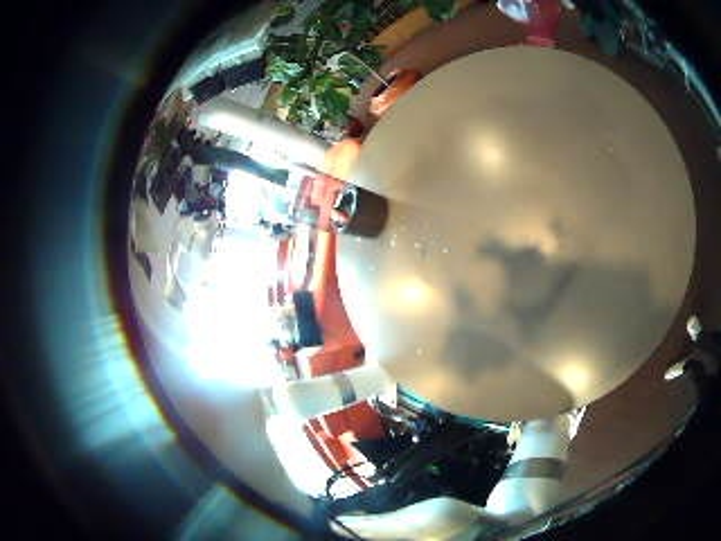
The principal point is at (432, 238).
- How far from the camera would you say pixel (x=519, y=300) is, in m?
- 0.204 m
- Is distance camera to pixel (x=562, y=368) smaller than 0.3 m? True or false?
- True
- Distance, pixel (x=377, y=325) to pixel (x=316, y=346), in m?
- 0.819 m
